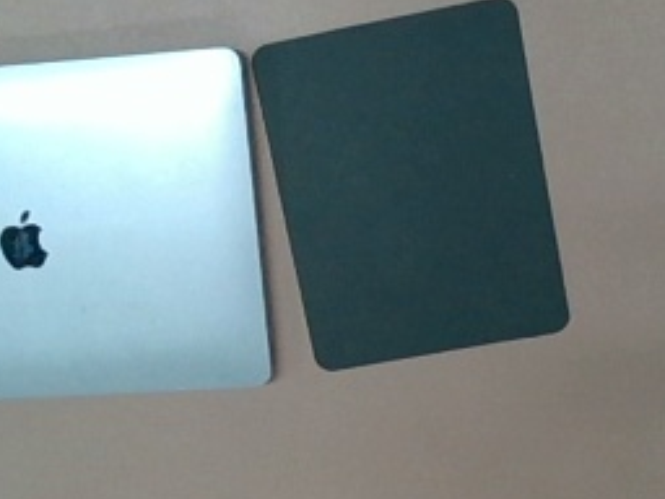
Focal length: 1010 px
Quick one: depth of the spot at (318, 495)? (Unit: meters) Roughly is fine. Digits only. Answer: 0.66
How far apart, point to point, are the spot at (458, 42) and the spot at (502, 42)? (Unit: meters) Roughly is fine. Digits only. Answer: 0.03
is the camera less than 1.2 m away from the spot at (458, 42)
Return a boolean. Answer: True
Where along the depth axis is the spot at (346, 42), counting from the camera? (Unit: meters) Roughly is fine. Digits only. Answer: 0.61
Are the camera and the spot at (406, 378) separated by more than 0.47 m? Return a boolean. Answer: True
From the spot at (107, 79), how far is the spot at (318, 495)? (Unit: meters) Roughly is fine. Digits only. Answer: 0.30
